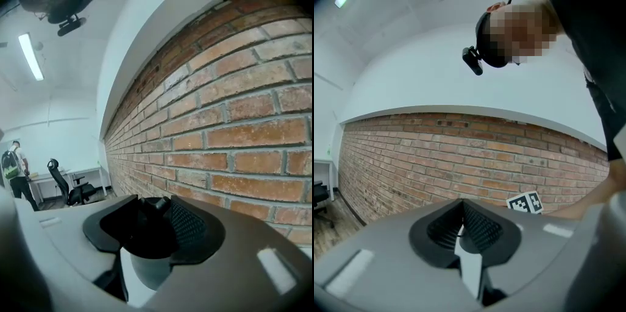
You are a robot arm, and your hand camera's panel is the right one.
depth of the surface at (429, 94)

46.5 centimetres

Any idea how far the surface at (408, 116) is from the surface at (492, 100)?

64.7 centimetres

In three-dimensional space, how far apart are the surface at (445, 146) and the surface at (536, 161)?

59.0 centimetres

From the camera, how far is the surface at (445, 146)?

57.9 centimetres

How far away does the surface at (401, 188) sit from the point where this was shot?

57.7 centimetres

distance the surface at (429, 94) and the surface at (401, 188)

69.4 centimetres

